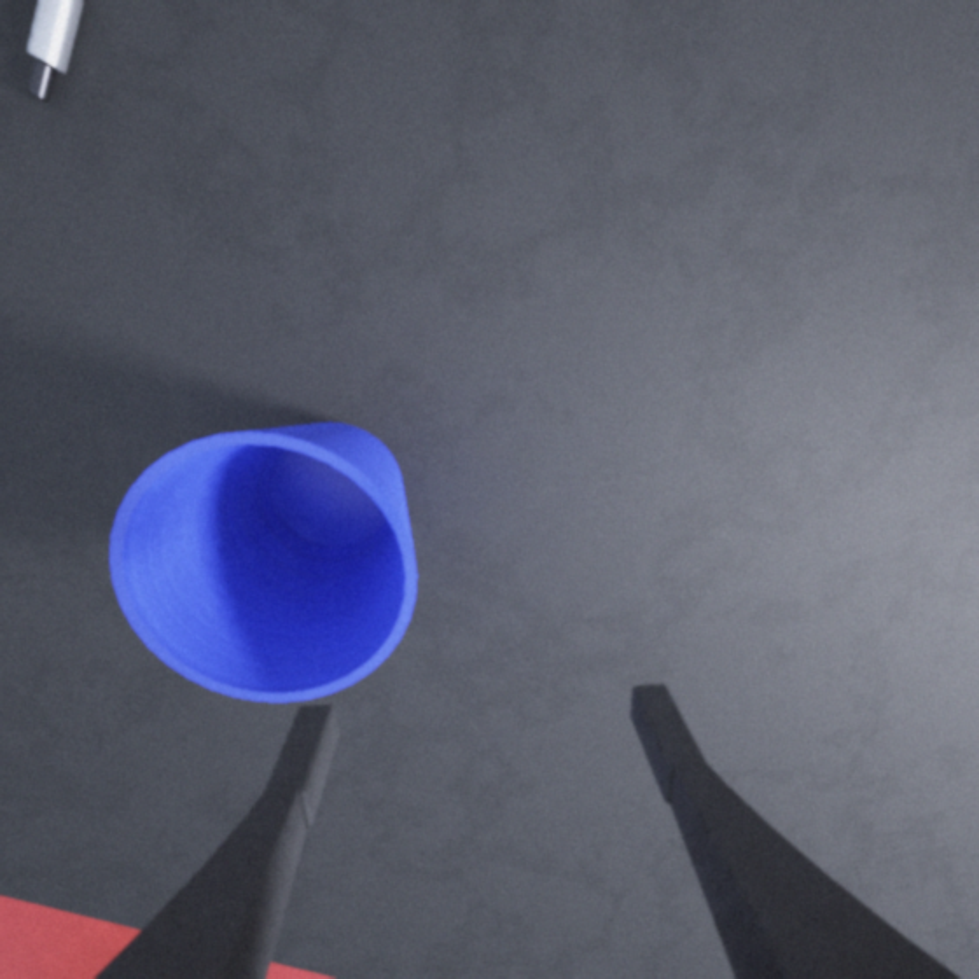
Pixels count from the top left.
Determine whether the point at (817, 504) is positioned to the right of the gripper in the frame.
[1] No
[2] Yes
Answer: 2
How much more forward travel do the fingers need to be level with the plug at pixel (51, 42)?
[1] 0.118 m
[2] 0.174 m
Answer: 1
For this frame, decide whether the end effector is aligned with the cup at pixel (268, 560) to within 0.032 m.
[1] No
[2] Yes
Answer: 1
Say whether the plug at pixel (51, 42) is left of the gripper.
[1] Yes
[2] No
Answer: 1
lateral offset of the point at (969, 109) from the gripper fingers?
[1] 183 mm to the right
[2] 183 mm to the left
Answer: 1
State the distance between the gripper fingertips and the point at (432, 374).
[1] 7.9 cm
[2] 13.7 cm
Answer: 2
